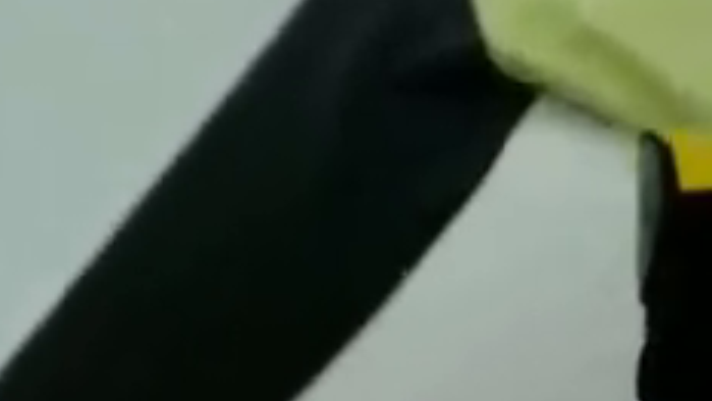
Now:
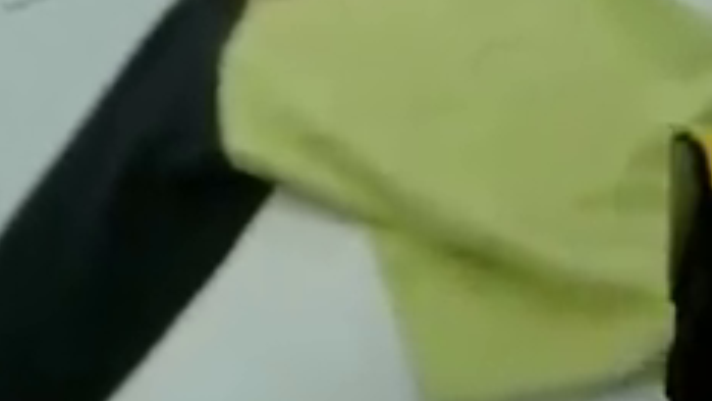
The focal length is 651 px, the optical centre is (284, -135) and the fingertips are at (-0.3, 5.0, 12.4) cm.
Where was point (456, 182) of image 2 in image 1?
out of view
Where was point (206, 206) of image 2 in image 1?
[459, 104]
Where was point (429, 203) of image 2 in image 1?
[711, 114]
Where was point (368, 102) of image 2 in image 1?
[632, 1]
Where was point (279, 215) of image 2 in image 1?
[543, 119]
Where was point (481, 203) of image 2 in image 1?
out of view
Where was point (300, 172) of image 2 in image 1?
[566, 69]
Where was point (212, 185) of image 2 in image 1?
[465, 79]
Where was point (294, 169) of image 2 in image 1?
[559, 65]
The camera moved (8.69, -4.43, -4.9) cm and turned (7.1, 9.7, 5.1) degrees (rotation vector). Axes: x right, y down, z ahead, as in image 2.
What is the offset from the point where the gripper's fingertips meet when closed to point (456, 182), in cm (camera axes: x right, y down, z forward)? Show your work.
Same point in image 1: out of view, so can't triangulate
Depth by eye ≈ 30.1 cm
Right of the camera ≈ 8.9 cm
Down from the camera ≈ 16.4 cm
Offset = (right, down, depth) - fingertips = (8.9, 16.4, 30.1) - (-0.3, 5.0, 12.4) = (9.2, 11.4, 17.7) cm
Would closing now pinch that exact spot? no
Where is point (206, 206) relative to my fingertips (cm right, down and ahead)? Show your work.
Same point in image 1: (459, 104)
Lens distortion: too large to triangulate
Depth by eye ≈ 31.7 cm
Right of the camera ≈ -4.3 cm
Down from the camera ≈ 18.5 cm
Offset = (right, down, depth) - fingertips = (-4.3, 18.5, 31.7) - (-0.3, 5.0, 12.4) = (-4.0, 13.5, 19.3) cm
Would closing now pinch that exact spot? no
